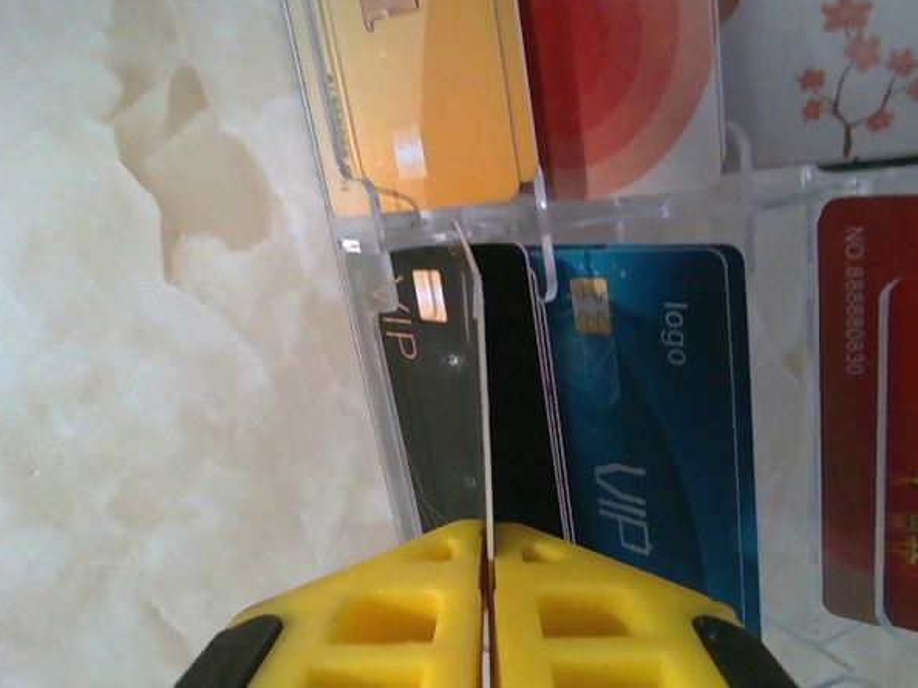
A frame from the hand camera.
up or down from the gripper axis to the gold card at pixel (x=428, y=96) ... up
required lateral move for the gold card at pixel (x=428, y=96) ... left
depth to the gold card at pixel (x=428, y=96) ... 11.0 cm
